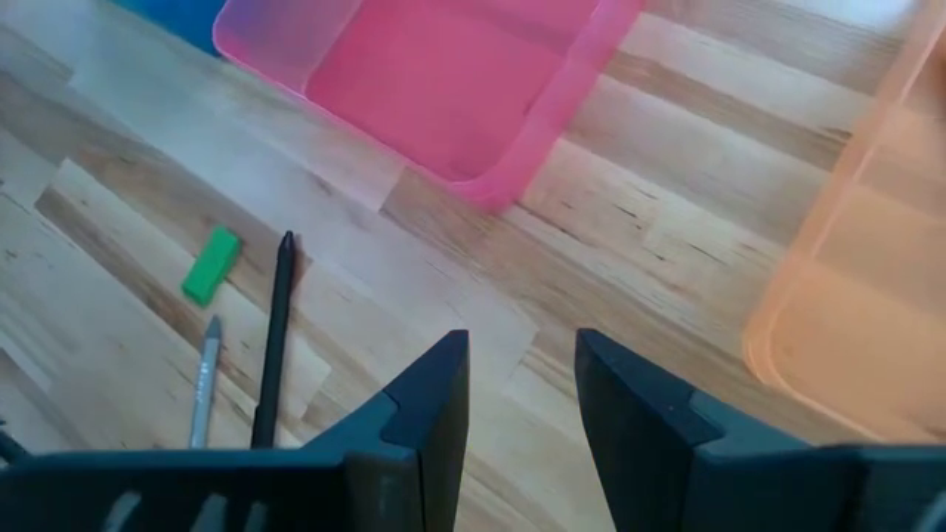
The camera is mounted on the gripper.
How far should the hand move laterally to line up with the green eraser? Answer in cm. Roughly is fine. Leave out the unit. Use signs: + is right.
=> -18
How far in front of the tool tip does the green eraser sit along the gripper's pointing direction, ignoring sideways offset? Answer in cm. Roughly is fine. Leave out the unit.
=> 18
